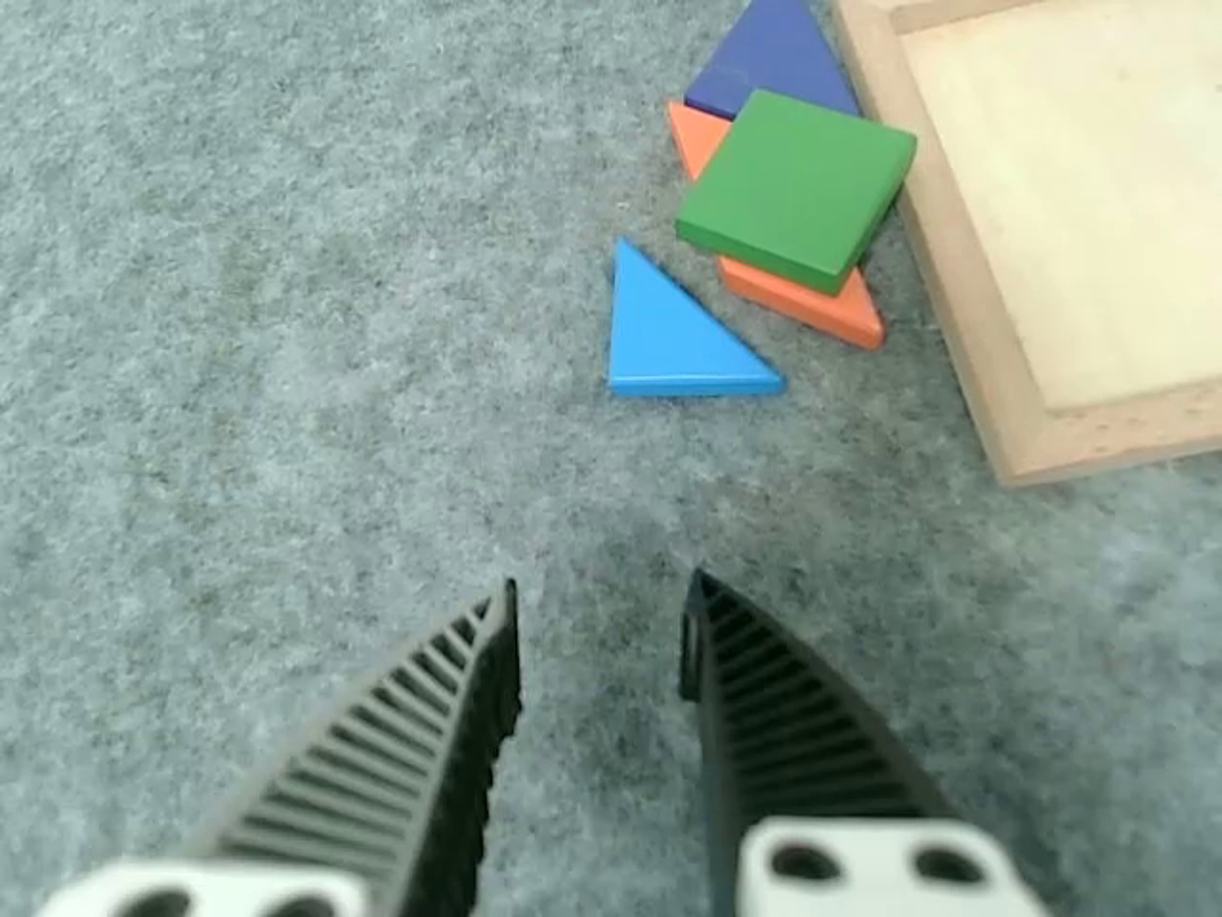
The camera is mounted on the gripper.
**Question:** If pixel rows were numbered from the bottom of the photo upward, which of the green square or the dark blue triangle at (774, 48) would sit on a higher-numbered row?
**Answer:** the dark blue triangle

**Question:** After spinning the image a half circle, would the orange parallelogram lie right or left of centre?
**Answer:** left

